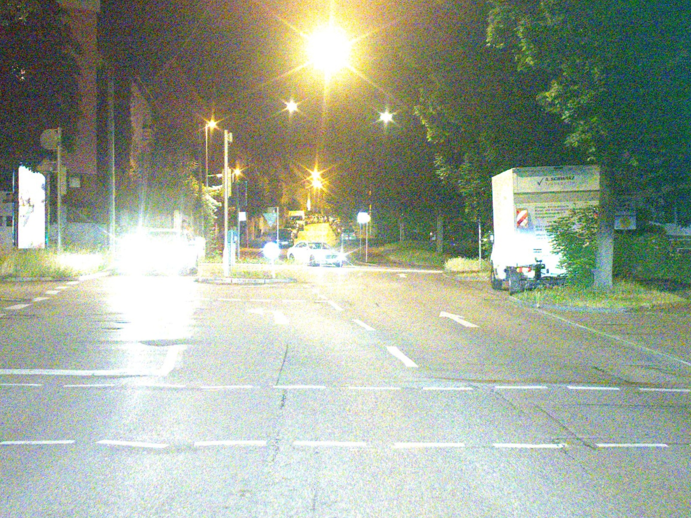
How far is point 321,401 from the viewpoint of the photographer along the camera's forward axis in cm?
1338

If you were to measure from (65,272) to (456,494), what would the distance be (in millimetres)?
33366

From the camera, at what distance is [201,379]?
50.4 feet

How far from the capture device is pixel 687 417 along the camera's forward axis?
12.4 metres

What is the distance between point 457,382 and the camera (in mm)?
14987

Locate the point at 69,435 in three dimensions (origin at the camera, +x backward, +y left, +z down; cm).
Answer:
(-1100, 203, 129)

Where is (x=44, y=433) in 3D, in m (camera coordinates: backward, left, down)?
(-11.19, 2.25, 1.30)

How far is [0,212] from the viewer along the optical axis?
66463 mm

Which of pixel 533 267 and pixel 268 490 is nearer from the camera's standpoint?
pixel 268 490

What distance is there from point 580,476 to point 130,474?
2822 millimetres

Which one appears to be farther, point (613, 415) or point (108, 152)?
point (108, 152)

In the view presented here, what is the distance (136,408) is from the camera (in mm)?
12711

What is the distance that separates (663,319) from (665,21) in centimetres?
631

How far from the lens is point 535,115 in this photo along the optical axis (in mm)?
45596

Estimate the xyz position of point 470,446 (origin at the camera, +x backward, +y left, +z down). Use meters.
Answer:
(-10.68, -0.89, 1.33)

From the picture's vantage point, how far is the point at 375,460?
10.0m

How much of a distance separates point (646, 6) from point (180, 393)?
17013 mm

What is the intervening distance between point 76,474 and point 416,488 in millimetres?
2092

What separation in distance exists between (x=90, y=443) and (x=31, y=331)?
1138 cm

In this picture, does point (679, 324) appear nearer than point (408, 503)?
No

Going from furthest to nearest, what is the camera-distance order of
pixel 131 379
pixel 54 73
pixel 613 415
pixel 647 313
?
1. pixel 54 73
2. pixel 647 313
3. pixel 131 379
4. pixel 613 415

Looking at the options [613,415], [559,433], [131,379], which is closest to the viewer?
[559,433]

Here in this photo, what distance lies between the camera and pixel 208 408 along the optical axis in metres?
12.9
